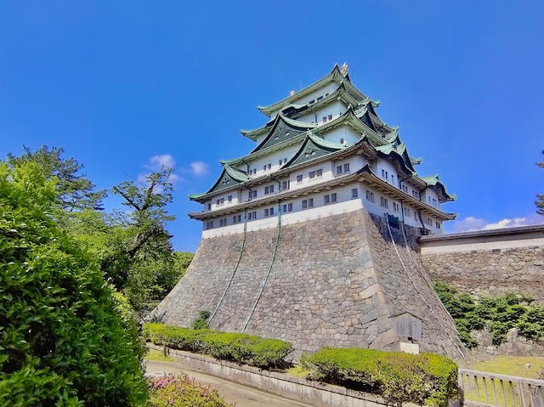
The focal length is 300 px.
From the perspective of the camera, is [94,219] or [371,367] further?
[94,219]

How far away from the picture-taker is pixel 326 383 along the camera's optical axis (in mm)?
9617

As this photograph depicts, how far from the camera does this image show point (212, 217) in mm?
24938

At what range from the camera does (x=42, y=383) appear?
2062mm

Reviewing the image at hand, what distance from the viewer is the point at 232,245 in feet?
72.4

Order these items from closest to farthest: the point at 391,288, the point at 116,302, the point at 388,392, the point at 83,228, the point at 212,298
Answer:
1. the point at 116,302
2. the point at 388,392
3. the point at 391,288
4. the point at 83,228
5. the point at 212,298

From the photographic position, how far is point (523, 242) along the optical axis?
1602 cm

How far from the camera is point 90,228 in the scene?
1723cm

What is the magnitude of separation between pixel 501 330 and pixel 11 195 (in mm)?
19526

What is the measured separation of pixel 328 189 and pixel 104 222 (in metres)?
13.9

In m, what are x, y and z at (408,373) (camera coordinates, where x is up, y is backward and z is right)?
(-4.66, -8.16, 3.74)

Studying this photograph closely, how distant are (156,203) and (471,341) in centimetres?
2093

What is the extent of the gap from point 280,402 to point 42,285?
9.68 m

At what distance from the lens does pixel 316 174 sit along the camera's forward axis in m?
18.5

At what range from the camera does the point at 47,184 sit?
3.18 m

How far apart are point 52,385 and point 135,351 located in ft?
8.79

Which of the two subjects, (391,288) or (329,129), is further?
(329,129)

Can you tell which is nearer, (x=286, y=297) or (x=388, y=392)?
(x=388, y=392)

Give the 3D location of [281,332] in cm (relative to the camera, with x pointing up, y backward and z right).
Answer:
(-644, -1486, 49)

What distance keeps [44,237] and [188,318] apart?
18979 mm

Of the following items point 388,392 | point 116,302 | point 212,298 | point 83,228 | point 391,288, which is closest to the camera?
point 116,302

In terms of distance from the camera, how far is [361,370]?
8906 millimetres

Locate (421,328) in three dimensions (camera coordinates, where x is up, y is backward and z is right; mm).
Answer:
(-5495, -13109, 6561)
